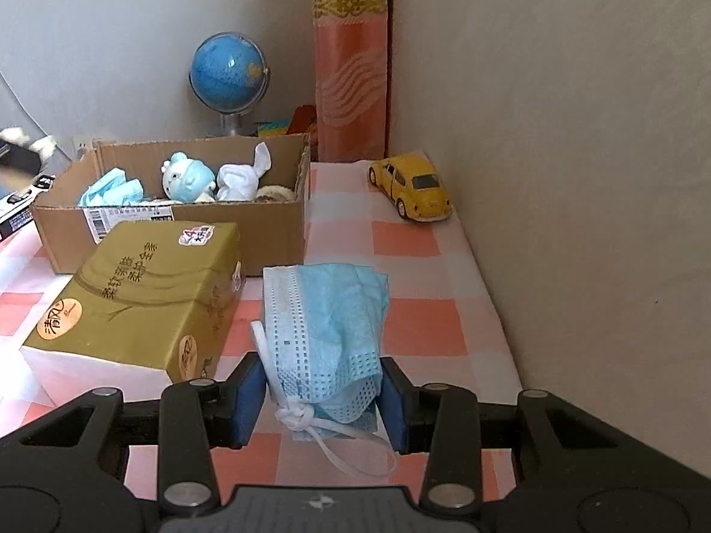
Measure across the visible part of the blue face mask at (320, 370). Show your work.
Actual size ≈ 3.4 cm
Endpoints: (266, 370), (381, 371)
Apparent size = √((381 - 266)² + (371 - 370)²) = 115 px
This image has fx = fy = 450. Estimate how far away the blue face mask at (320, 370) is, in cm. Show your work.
Depth = focal length · actual size / apparent size = 450 · 3.4 / 115 = 13.3 cm
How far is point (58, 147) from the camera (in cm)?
132.5
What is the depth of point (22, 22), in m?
1.063
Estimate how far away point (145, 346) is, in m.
0.202
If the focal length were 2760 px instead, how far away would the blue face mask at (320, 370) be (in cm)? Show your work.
Depth = focal length · actual size / apparent size = 2760 · 3.4 / 115 = 81.6 cm
